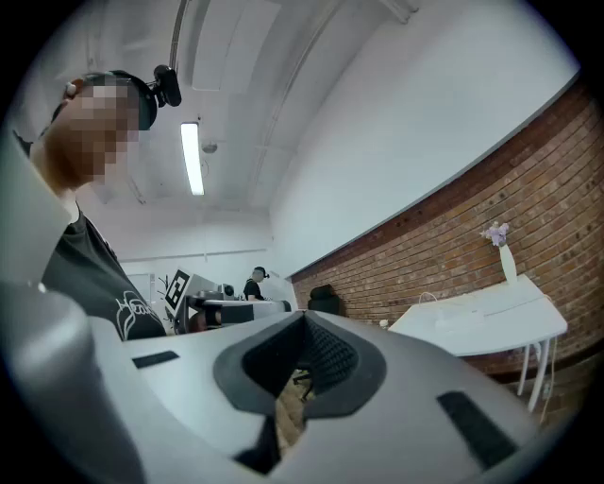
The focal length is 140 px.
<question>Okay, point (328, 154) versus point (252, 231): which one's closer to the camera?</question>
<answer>The nearer to the camera, of point (328, 154) and point (252, 231), is point (328, 154).</answer>
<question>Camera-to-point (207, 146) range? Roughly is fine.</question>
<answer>From the lens, point (207, 146) is about 1.3 m away.</answer>
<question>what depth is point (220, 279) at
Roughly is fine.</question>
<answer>In this image, the depth of point (220, 279) is roughly 2.4 m.</answer>
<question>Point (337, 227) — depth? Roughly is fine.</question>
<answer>From where the picture was taken, point (337, 227) is about 1.4 m away.</answer>
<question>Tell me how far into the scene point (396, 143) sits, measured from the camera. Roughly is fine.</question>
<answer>The camera depth at point (396, 143) is 0.8 m.</answer>
